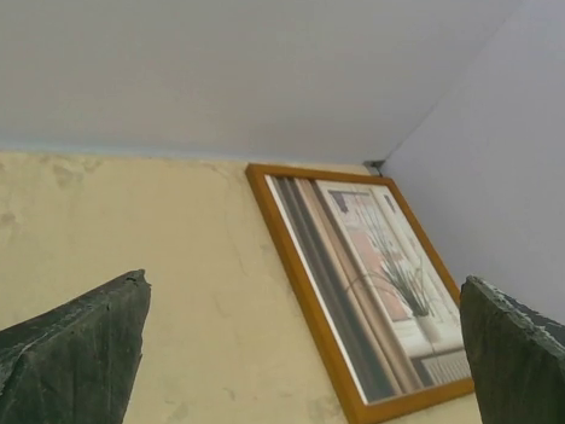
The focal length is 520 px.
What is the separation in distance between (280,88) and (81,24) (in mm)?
304

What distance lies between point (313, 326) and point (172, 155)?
335 mm

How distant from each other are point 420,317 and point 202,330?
1.213ft

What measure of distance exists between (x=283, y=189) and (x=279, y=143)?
0.298 ft

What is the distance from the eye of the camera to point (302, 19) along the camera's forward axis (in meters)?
0.706

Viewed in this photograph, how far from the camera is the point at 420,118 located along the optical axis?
1.030 meters

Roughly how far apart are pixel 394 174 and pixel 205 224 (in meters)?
0.506

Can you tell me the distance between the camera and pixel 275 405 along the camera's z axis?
609 mm

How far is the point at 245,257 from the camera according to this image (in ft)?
2.425

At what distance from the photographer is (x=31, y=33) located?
57.7 centimetres

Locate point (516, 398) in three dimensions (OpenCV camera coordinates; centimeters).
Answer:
(4.7, 3.7, 10.0)

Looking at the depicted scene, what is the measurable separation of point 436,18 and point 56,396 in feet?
2.763

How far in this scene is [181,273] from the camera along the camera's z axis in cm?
67.1

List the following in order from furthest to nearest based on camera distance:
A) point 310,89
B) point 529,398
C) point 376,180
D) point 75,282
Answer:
1. point 376,180
2. point 310,89
3. point 75,282
4. point 529,398

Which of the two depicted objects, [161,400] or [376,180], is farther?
[376,180]

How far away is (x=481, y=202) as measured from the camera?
3.062 ft

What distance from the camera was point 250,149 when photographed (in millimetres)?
887

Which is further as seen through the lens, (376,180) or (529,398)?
(376,180)

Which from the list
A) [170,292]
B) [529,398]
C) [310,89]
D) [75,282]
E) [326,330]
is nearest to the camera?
[529,398]

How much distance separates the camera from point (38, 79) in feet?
2.046

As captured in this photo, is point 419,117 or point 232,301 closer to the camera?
point 232,301

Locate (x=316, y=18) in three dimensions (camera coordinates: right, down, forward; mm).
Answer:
(49, -270, 717)

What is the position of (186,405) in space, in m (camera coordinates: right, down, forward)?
(-0.100, 0.204, 0.562)
